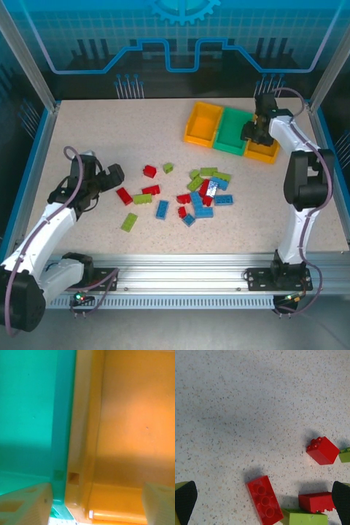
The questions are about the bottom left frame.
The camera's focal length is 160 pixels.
the empty orange bin seen at (147, 412) relative to the jaws, all three axes please
No need to be exact. Reply in plain English. Measured from the fingertips in the gripper frame, the empty orange bin seen at (147, 412) lies 5 cm right, 2 cm up and 9 cm forward.
In which lateral direction, left or right, does the green bin seen at (24, 412) sit relative to the gripper? Reply in plain English. From the hand's current position, the green bin seen at (24, 412) is to the left.
What advance is still needed to bring the fingertips level with the green bin seen at (24, 412)? No need to be exact. Reply in plain English. Projected onto the approach axis, the distance from the fingertips to the green bin seen at (24, 412) comes to 10 cm.
Give the vertical distance between the gripper's pointing direction and the green bin seen at (24, 412) in the hand-mounted camera view. No need to be exact. Reply in plain English. In the end effector frame, the vertical misalignment between the approach axis and the green bin seen at (24, 412) is 1 cm up.
